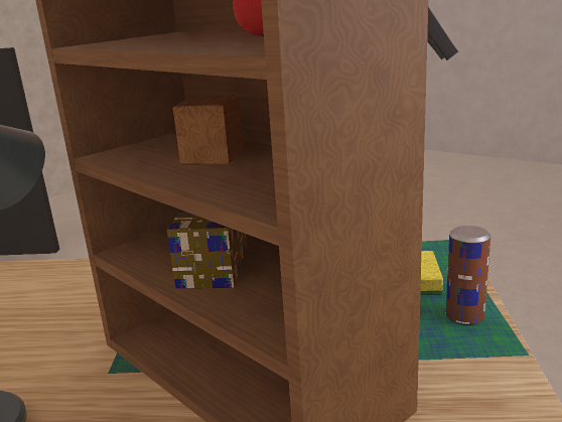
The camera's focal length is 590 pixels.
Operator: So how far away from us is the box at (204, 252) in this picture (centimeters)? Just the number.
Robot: 65.4
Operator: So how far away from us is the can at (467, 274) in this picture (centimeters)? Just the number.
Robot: 80.6
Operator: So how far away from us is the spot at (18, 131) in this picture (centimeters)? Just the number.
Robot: 68.7
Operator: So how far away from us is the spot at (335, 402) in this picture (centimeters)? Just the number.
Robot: 55.8
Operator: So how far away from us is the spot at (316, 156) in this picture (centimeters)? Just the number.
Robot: 46.5
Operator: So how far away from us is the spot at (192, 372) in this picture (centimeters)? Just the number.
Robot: 74.4
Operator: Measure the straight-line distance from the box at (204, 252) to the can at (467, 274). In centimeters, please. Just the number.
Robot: 37.2
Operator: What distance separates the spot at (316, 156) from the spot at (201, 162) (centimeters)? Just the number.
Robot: 23.3
